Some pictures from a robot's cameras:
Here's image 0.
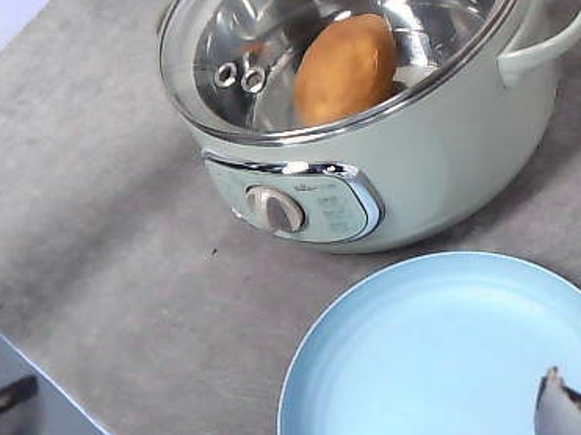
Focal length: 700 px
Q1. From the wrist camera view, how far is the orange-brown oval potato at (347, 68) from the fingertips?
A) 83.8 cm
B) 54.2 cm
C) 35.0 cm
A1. C

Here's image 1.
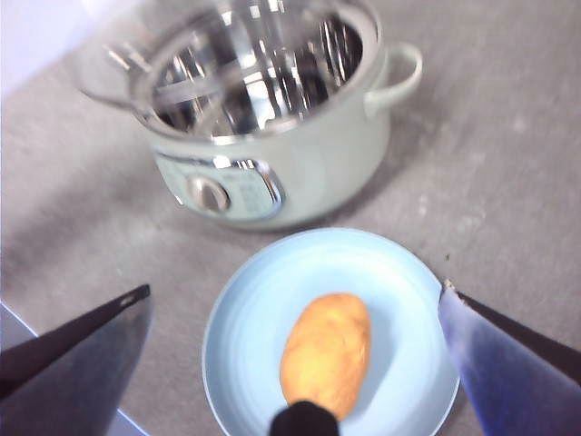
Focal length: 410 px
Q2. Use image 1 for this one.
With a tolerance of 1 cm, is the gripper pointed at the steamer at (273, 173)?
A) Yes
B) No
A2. B

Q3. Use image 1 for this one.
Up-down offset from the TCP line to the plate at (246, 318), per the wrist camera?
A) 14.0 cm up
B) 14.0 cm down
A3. B

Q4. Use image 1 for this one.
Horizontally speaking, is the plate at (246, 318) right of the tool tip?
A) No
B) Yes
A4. A

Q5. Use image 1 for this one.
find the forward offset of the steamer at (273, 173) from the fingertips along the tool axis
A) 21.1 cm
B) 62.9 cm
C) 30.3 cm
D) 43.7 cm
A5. A

